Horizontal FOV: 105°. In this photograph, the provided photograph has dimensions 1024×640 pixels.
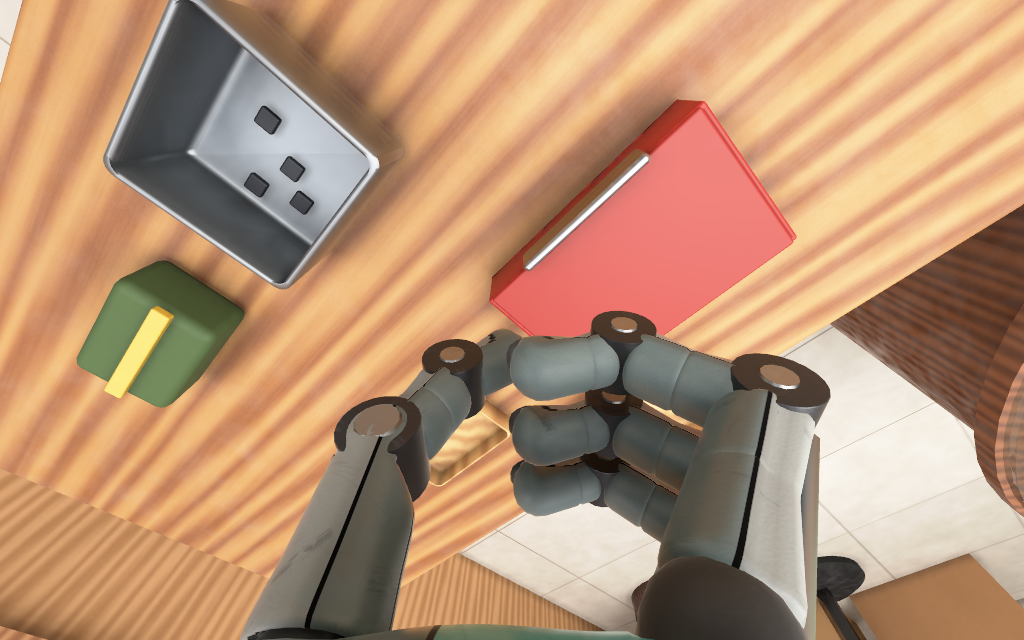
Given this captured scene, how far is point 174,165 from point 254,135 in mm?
64

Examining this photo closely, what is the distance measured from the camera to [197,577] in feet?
4.11

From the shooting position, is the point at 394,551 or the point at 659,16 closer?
the point at 394,551

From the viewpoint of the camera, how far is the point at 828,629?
196.2 cm

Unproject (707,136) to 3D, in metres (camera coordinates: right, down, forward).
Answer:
(0.138, -0.129, 0.277)

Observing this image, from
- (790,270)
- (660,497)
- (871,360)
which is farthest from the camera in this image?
(871,360)

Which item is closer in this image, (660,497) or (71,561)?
(660,497)

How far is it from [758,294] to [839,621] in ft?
8.34

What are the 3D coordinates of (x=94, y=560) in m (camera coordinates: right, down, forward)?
(-1.190, 0.686, 1.121)

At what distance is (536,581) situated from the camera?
84.71 inches

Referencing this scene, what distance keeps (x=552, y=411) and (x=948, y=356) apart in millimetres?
925

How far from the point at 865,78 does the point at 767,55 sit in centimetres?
8.3

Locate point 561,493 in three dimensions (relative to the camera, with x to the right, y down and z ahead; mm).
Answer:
(12, 42, 96)

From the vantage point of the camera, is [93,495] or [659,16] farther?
[93,495]

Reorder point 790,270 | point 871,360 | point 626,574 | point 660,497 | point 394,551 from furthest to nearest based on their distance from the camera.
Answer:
point 626,574 → point 871,360 → point 790,270 → point 660,497 → point 394,551

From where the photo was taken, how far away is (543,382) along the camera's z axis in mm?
76

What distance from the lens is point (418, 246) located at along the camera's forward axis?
0.38 meters

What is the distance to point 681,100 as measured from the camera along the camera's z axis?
305mm

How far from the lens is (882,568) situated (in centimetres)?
205.9

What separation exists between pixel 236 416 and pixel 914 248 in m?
0.77

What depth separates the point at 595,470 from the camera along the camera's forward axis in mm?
98

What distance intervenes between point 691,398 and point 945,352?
3.014 ft

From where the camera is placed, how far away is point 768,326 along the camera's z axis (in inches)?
16.59
